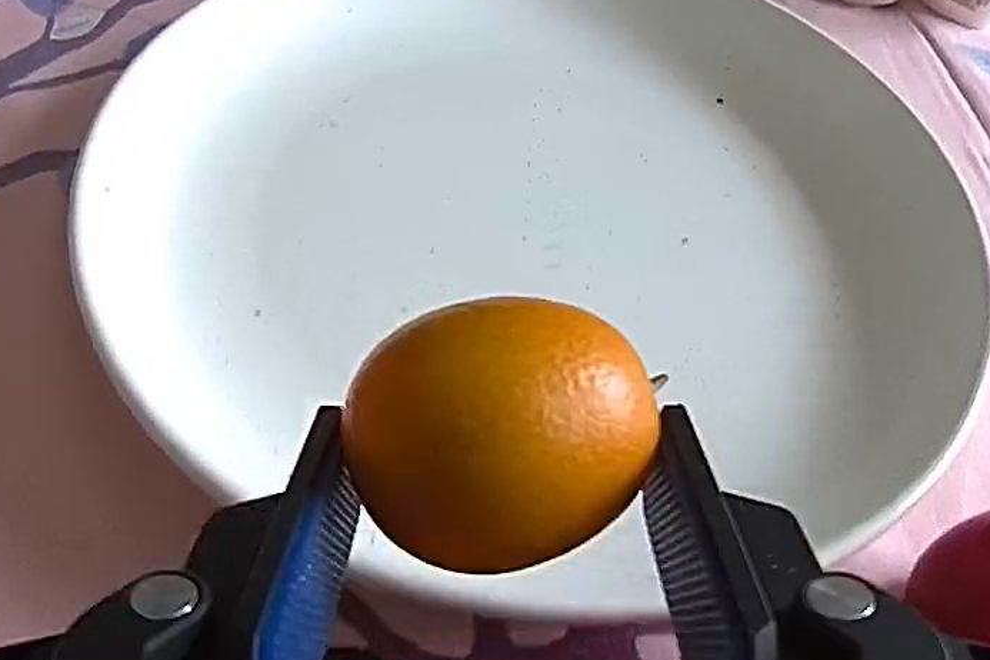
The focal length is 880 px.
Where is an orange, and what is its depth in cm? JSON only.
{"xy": [497, 426], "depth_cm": 9.6}
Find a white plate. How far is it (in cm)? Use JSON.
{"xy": [379, 130], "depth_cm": 27.4}
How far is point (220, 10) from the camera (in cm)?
26.7
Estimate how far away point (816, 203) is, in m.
0.272
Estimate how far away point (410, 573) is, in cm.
14.7
